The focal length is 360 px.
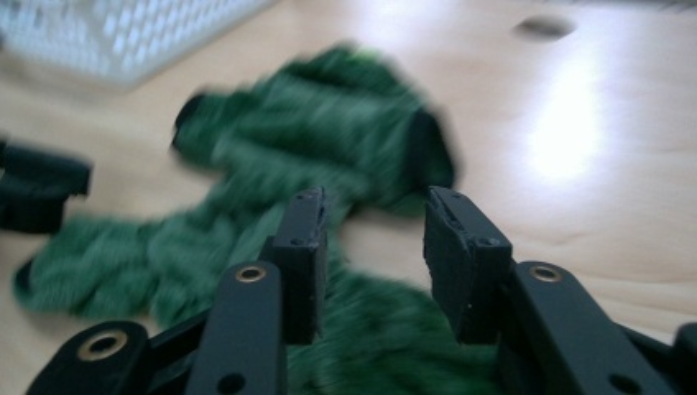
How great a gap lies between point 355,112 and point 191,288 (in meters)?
0.129

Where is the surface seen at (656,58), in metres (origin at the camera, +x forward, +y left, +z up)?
(0.303, -0.265, 0.120)

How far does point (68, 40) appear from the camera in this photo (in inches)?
12.20

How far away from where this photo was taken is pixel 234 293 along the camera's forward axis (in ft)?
0.213

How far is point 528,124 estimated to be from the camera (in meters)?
0.255

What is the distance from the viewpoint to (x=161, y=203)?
8.92 inches

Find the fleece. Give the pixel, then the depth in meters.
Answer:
(313,140), 0.211 meters

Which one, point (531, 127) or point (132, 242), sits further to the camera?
point (531, 127)

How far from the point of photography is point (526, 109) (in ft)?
0.876

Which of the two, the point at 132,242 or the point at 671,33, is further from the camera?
the point at 671,33

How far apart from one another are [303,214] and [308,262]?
1.7cm

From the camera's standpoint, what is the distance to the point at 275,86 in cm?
24.9

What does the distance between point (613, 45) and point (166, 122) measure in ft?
1.314

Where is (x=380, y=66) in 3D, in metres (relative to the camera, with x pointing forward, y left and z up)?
(0.259, -0.024, 0.096)

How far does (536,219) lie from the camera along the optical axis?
0.197 meters

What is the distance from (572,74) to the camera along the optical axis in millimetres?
295

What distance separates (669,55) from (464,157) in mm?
232

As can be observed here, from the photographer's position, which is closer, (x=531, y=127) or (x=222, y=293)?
(x=222, y=293)
